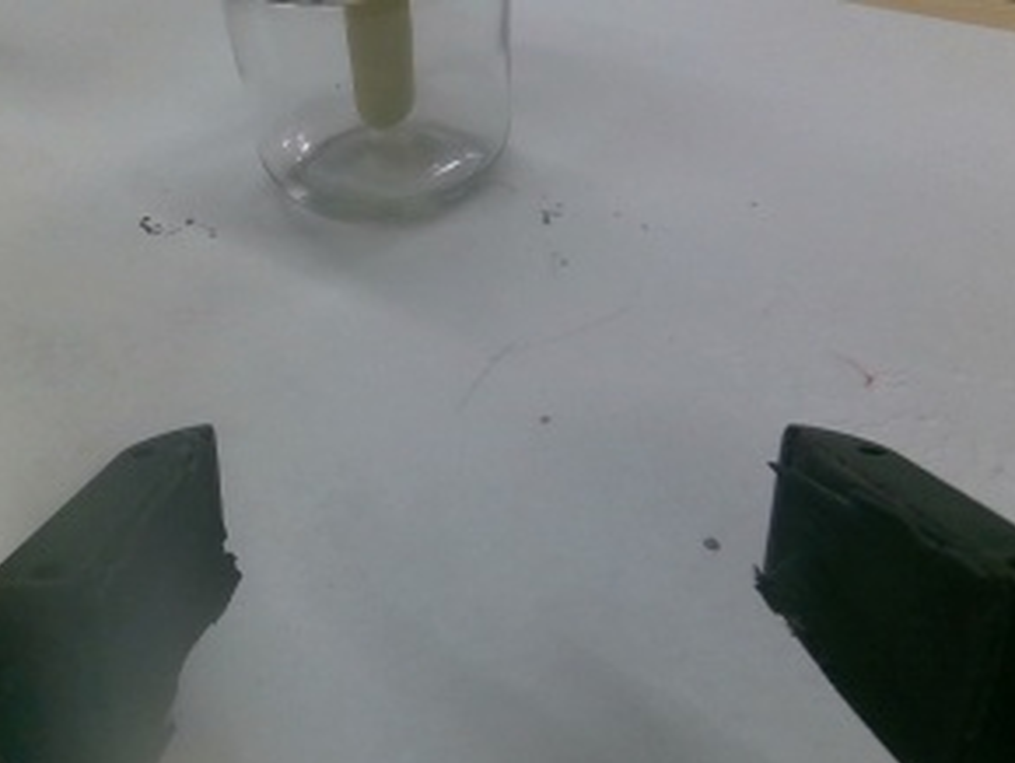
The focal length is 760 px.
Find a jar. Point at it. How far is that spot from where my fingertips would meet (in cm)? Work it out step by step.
Where the fingertips would meet: pixel (489, 463), depth ≈ 11.2 cm
Jar: pixel (379, 106), depth ≈ 21.8 cm
Forward = object depth - fingertip depth = 21.8 - 11.2 = 10.6 cm
Right of the fingertips ≈ -2.3 cm
Down from the fingertips ≈ -9.6 cm
Distance = √(forward² + right² + down²) = √(10.6² + (-2.3)² + (-9.6)²) = 14.5 cm
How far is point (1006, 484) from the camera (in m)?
0.15
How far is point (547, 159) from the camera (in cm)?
26.1
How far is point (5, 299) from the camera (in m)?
0.23
